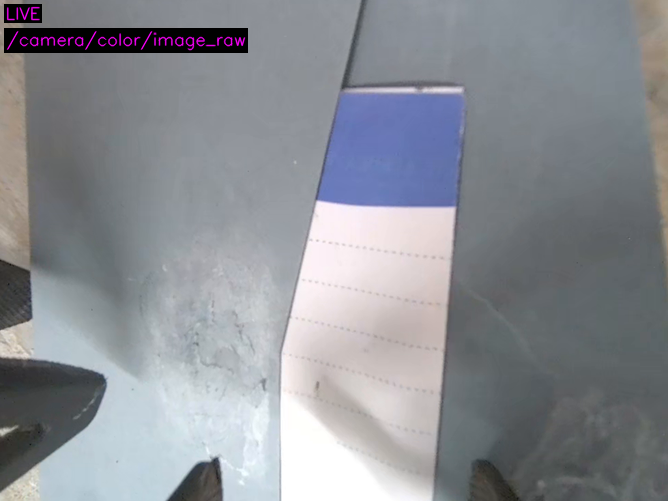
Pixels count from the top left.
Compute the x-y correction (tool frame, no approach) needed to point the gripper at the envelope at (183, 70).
Left: 3.5cm / up: 6.9cm
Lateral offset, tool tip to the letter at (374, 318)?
Right: 1.1cm
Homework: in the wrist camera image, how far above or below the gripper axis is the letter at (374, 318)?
Up: 2.3cm
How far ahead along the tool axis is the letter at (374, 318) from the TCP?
2.3cm
